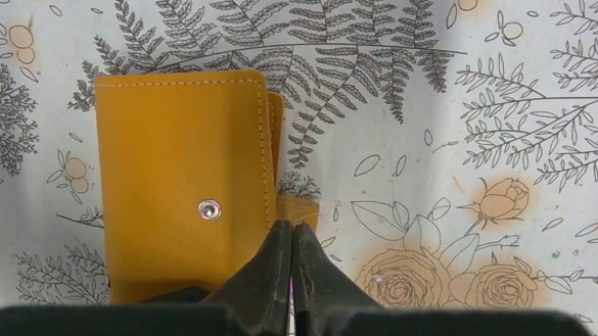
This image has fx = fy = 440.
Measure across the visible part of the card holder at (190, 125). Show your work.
Physical size ≈ 6.9 cm
Edge pixels: (102, 190), (276, 178)
Size in the image = √((276 - 102)² + (190 - 178)²) = 174 px
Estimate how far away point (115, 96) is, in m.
0.160
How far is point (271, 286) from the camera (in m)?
0.090
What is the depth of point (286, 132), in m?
0.180
